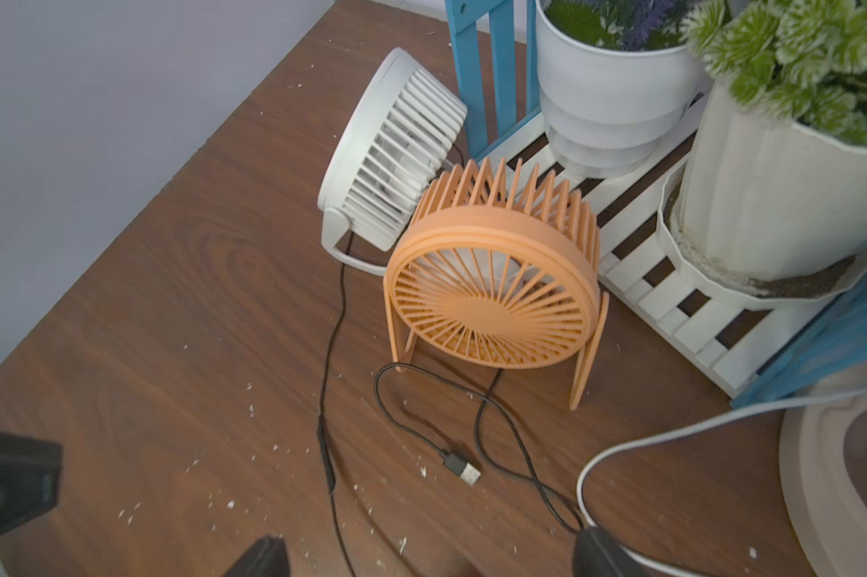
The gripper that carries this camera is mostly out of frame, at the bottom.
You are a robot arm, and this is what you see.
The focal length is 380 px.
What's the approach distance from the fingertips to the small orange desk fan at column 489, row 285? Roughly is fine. 15 cm
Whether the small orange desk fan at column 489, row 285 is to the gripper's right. yes
